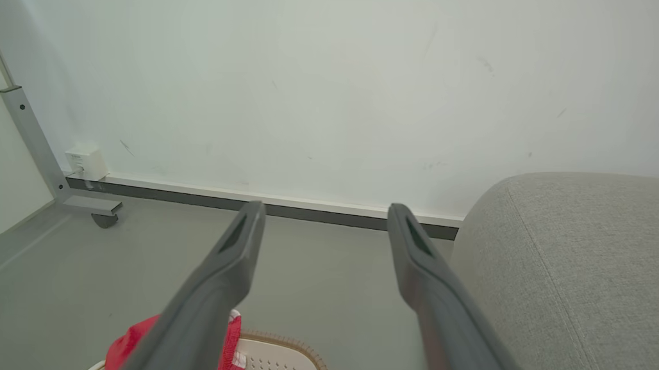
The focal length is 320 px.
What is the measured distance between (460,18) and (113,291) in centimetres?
88.7

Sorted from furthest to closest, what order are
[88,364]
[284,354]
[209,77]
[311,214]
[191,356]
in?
1. [311,214]
2. [209,77]
3. [88,364]
4. [284,354]
5. [191,356]

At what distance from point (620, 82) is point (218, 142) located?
0.847 m

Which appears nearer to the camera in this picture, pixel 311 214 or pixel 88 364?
pixel 88 364

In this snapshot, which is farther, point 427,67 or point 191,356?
point 427,67

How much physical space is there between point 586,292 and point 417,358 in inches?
13.76

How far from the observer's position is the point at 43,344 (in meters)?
0.562

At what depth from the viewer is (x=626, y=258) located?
270mm

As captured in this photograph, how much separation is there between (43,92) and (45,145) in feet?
0.647

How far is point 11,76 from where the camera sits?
69.7 cm

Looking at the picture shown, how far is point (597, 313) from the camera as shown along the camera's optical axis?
0.789 ft

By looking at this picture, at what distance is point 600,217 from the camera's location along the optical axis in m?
0.319

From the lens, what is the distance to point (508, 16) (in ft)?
1.740

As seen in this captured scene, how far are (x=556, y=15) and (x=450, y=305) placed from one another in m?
0.645

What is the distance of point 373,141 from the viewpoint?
0.706 m

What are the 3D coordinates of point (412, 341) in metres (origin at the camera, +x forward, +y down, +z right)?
(0.561, 0.285, 0.150)

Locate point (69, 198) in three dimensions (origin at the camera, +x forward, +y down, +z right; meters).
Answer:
(0.839, 0.036, -0.712)

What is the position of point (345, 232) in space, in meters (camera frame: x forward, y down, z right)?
(0.824, 0.125, 0.040)

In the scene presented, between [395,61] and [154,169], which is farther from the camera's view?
[154,169]

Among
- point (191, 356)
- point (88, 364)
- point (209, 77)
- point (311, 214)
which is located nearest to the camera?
point (191, 356)

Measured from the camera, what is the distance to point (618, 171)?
0.611 metres

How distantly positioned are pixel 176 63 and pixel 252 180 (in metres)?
0.325

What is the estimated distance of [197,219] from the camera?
0.878m
